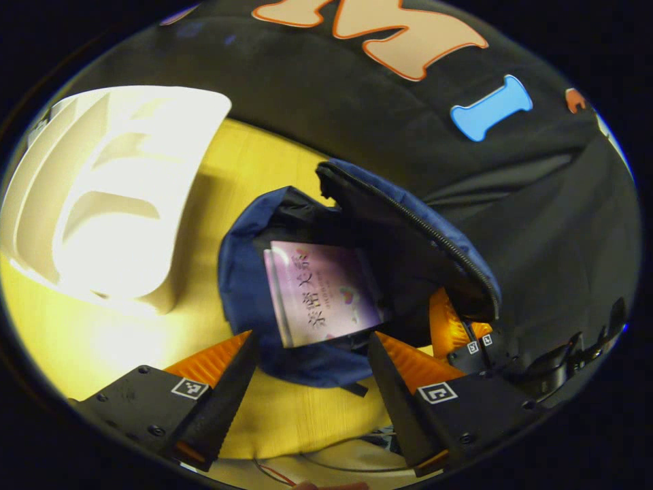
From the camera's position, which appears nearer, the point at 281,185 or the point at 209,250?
the point at 209,250

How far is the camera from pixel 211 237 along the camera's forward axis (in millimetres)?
284

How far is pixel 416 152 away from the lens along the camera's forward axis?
48.8 centimetres

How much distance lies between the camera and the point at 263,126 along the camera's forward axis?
0.435 meters

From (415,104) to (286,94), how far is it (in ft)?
0.872

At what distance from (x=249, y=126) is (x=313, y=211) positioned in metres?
0.318

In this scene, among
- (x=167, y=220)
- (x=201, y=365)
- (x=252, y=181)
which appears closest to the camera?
(x=201, y=365)

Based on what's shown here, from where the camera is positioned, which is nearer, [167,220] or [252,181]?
[167,220]

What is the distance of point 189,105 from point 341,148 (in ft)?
1.354

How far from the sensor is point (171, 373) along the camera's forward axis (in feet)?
0.211

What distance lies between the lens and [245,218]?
0.277 m

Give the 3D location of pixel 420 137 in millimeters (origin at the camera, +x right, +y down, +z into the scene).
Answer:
(229, -296, 432)

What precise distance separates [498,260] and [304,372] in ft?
1.854

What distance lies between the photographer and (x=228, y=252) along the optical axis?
260 millimetres

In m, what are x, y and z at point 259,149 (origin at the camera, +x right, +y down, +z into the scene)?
(-0.143, -0.236, 0.415)

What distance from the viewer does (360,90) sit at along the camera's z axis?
32.4 cm

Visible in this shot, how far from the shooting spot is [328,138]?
475 millimetres

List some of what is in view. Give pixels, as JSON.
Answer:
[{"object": "book", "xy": [326, 292]}, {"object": "yellow wooden table", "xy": [108, 333]}, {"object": "schoolbag", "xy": [243, 285]}, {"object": "white plastic bookshelf", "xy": [108, 197]}]
